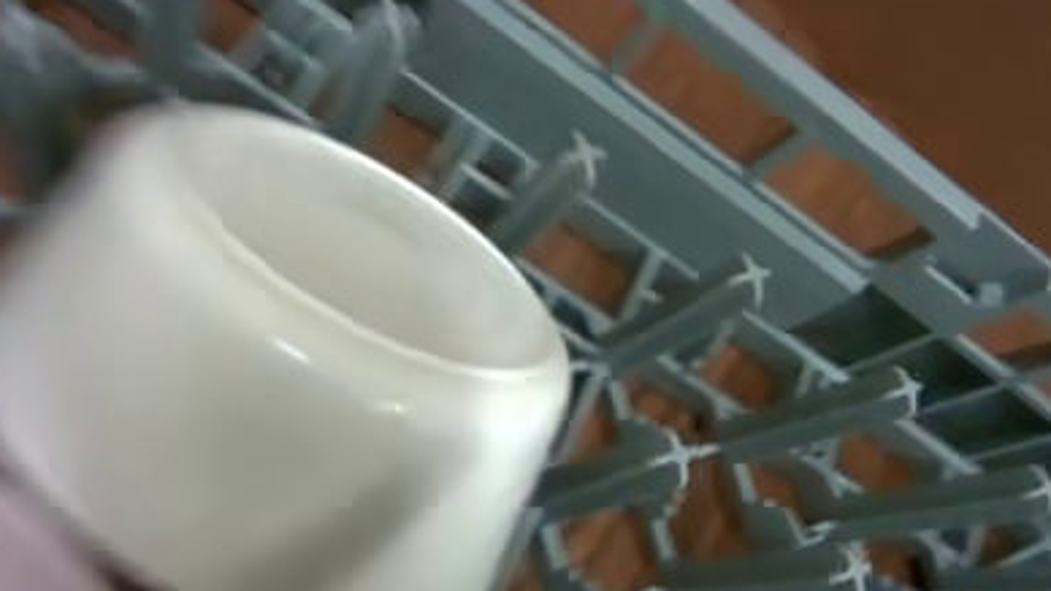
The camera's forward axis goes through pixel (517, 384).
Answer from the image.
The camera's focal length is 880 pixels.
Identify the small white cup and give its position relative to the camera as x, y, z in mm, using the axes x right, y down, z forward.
(-37, -1, 140)

